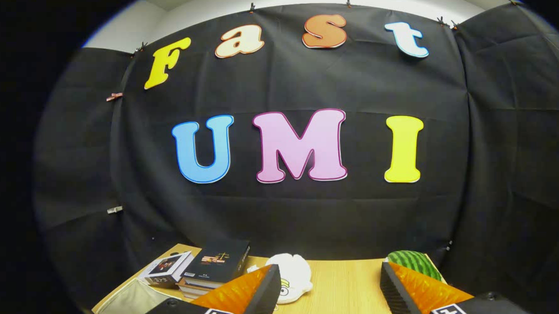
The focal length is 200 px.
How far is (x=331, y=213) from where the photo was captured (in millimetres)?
772

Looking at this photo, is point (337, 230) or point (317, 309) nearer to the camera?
point (317, 309)

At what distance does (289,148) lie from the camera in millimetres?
802

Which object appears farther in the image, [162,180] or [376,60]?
[162,180]

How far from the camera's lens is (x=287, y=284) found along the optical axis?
43.3cm

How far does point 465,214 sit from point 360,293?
0.73m

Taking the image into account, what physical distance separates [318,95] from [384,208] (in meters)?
0.60

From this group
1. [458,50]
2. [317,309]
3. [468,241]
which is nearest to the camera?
[317,309]

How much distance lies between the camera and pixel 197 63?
87.8 cm

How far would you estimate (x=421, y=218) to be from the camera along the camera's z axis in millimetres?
705

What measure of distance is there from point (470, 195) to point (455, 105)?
50.8 centimetres

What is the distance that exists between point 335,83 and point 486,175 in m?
0.82

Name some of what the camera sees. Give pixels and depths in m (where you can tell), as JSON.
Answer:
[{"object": "pale fabric storage box", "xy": [126, 307]}, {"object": "black cloth wall", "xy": [326, 221], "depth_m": 0.775}, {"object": "white shoe", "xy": [295, 276], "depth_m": 0.459}]

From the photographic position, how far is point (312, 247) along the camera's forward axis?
30.77 inches

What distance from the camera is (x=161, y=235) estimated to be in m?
0.93

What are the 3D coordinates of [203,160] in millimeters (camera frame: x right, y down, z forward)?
(-341, 9, 874)

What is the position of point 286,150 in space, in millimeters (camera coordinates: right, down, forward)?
(25, -28, 804)

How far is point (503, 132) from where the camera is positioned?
1.523ft
